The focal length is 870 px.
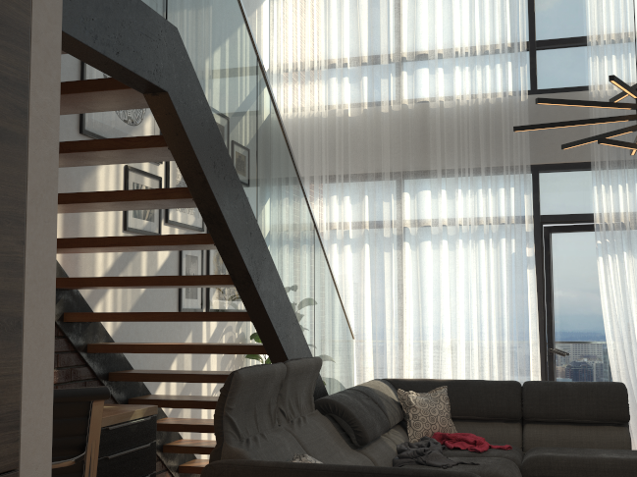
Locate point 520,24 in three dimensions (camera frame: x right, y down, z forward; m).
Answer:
(1.73, -1.84, 7.50)

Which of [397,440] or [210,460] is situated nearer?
[210,460]

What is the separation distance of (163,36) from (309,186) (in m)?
4.75

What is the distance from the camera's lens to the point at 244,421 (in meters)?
3.55

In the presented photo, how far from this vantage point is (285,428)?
3.96 metres

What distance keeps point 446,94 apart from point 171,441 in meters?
3.78

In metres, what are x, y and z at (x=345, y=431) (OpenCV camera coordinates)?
(0.14, 1.01, 4.59)

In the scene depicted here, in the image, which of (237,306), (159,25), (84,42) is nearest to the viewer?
(84,42)

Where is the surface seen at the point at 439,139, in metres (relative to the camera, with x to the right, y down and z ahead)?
(1.05, -0.86, 7.61)

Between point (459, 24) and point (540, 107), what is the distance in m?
1.01

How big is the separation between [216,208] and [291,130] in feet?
14.5

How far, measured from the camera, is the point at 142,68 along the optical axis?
9.70ft

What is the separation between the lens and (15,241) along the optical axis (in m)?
1.95

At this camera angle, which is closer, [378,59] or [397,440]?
[397,440]

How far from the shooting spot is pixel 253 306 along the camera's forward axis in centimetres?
416

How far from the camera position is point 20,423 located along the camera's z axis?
196 cm

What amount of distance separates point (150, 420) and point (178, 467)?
184 centimetres

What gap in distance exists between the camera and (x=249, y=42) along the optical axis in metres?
4.18

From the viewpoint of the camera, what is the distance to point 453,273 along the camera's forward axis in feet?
24.4

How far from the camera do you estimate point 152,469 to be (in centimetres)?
428

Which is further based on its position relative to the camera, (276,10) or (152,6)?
(276,10)

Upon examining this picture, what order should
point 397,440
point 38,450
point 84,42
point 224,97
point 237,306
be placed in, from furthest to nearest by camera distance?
point 237,306
point 397,440
point 224,97
point 84,42
point 38,450

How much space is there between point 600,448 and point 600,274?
206cm
